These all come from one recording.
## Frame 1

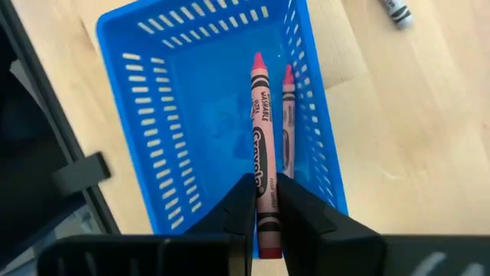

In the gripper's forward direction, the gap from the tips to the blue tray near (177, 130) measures 80mm.
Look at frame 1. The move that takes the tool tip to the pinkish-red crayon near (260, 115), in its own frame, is 4mm to the left, 28mm up and 6mm forward.
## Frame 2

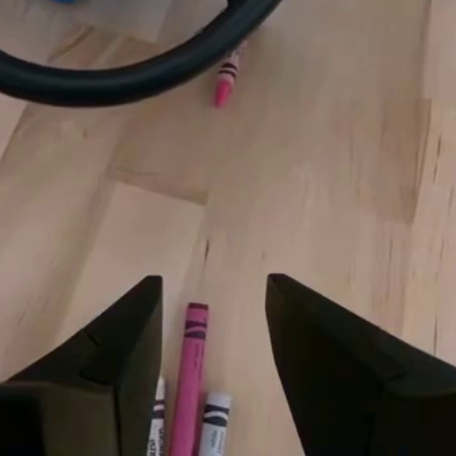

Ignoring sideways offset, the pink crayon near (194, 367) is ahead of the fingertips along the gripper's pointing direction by 36mm.
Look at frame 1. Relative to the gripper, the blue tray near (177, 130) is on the left.
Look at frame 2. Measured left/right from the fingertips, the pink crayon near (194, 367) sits 5mm to the left.
